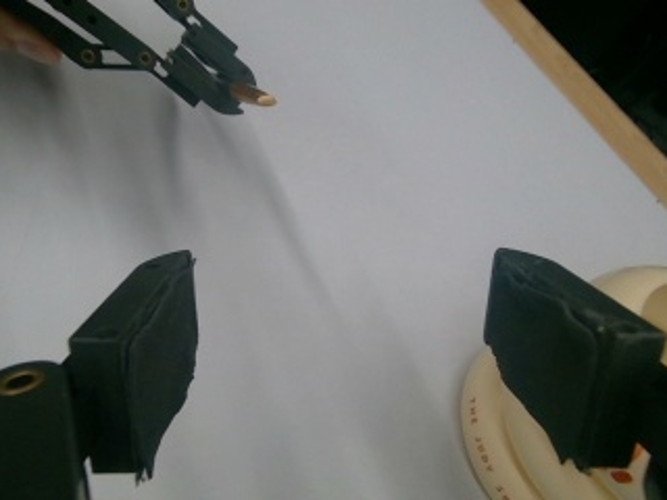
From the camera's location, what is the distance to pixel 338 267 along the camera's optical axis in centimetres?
25.4

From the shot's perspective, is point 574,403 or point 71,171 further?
point 71,171

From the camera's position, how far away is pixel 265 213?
258mm

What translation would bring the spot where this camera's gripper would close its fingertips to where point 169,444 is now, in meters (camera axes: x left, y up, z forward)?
(0.069, -0.074, 0.071)

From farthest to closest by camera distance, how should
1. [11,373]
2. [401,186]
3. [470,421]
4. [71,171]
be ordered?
[401,186] → [71,171] → [470,421] → [11,373]

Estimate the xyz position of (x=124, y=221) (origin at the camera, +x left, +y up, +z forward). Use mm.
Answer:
(109, 15, 228)

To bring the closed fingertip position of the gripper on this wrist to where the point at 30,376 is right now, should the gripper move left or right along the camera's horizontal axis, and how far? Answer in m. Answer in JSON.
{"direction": "left", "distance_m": 0.044}

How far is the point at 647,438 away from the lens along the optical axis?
6.9 cm

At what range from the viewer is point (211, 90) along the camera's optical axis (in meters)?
0.206

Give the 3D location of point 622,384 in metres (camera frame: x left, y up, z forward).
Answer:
(-0.042, -0.020, 0.069)

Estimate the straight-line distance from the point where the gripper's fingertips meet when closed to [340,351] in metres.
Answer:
0.125

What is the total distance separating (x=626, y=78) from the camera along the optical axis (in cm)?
140.0

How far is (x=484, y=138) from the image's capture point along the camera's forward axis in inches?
14.09

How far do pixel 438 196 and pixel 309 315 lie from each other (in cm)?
13.1

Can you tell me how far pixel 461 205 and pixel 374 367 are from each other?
13.7 centimetres

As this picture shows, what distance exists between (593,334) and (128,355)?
0.225 feet

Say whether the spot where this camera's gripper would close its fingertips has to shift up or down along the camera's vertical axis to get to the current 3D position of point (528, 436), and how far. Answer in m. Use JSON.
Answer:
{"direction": "down", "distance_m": 0.065}

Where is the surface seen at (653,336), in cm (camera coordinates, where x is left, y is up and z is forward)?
(-4.6, -1.2, 6.8)

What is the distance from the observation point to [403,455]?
0.212m

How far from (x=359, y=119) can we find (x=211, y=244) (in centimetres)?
15.1

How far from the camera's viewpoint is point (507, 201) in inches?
12.90

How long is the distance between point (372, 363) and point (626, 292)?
114 mm

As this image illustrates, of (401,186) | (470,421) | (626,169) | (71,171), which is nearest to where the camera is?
(470,421)

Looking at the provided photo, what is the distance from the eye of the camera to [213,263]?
0.760ft

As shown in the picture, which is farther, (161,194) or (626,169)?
(626,169)

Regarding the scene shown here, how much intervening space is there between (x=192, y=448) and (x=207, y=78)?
163mm

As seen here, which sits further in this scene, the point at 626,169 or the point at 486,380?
the point at 626,169
